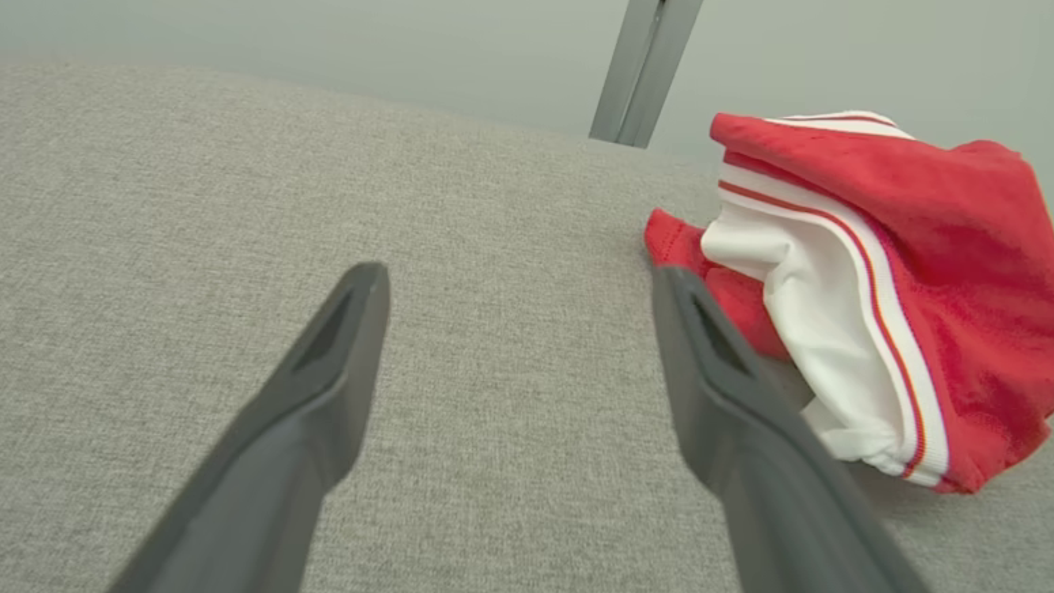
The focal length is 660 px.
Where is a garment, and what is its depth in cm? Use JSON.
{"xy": [877, 256], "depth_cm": 24.5}
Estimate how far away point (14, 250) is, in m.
0.255
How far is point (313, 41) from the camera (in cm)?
72.6
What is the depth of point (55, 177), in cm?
30.0
